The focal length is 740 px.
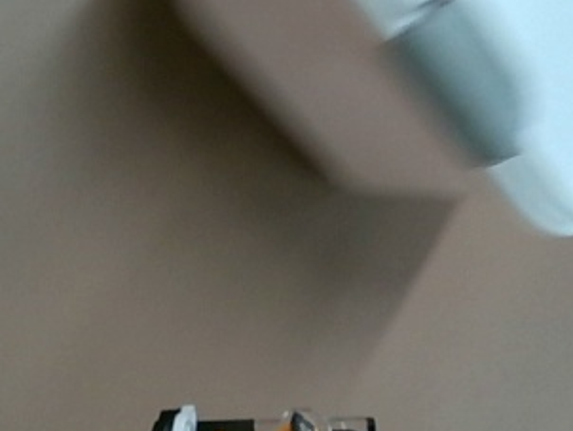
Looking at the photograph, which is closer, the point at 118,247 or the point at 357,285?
the point at 118,247

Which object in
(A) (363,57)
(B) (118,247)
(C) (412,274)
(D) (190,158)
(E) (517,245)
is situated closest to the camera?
(A) (363,57)

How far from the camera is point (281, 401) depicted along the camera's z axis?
403mm

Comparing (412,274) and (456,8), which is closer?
(456,8)

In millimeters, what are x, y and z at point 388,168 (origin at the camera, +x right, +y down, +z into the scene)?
(46, -22, 337)

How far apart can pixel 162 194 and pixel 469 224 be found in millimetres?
236

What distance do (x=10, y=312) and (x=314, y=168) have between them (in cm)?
18.6

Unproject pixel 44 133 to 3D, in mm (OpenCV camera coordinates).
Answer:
(-109, -37, 329)

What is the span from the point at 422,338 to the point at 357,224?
0.09 m

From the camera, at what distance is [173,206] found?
1.208ft

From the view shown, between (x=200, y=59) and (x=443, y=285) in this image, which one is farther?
(x=443, y=285)

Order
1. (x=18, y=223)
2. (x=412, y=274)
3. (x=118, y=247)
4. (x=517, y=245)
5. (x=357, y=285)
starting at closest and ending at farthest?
(x=18, y=223) → (x=118, y=247) → (x=357, y=285) → (x=412, y=274) → (x=517, y=245)

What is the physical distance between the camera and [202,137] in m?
0.38

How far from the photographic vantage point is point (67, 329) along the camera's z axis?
13.05 inches

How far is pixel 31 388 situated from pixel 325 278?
0.18 m

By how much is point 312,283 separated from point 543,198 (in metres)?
0.16

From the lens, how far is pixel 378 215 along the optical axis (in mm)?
454

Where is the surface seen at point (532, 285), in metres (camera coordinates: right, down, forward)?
(0.181, 0.052, 0.547)

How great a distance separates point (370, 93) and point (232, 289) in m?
0.15

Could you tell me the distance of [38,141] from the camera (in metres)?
0.33

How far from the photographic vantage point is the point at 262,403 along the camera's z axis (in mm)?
396

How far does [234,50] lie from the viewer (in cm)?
34.4

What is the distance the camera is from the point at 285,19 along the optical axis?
0.28 meters
